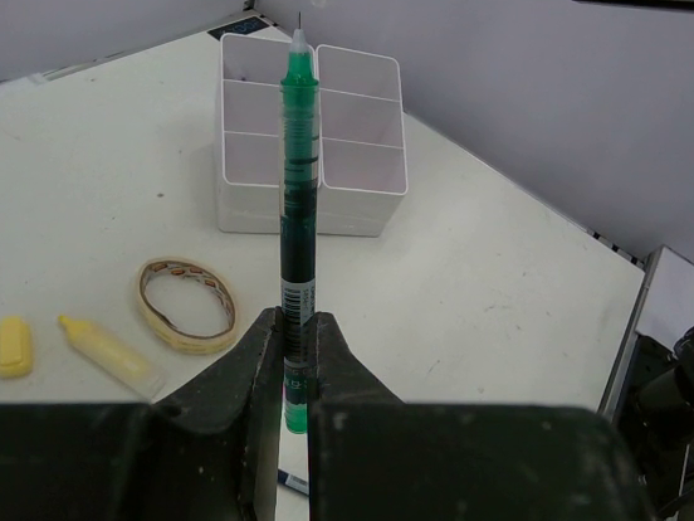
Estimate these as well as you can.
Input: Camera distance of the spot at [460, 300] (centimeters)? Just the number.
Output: 54.3
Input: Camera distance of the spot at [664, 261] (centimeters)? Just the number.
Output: 68.8
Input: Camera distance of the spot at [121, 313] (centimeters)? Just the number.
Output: 41.3
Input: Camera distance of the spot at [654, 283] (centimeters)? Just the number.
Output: 65.2
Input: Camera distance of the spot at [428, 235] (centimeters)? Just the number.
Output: 59.0
